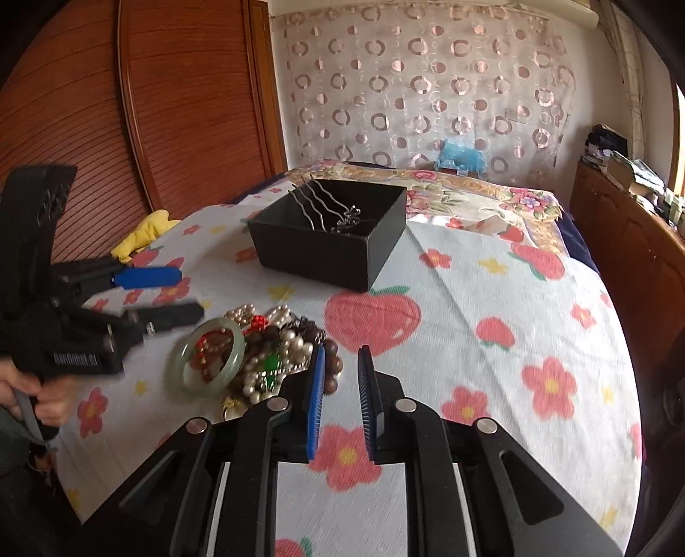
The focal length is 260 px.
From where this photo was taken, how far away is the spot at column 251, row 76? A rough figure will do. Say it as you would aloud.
ninety-four centimetres
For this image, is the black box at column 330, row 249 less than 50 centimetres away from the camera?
yes
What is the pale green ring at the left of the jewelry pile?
a bangle
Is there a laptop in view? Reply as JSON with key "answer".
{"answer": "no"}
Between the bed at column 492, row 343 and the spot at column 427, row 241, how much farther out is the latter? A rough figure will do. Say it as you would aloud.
eleven centimetres
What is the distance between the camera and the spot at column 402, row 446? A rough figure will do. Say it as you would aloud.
six centimetres
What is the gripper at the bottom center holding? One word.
Nothing
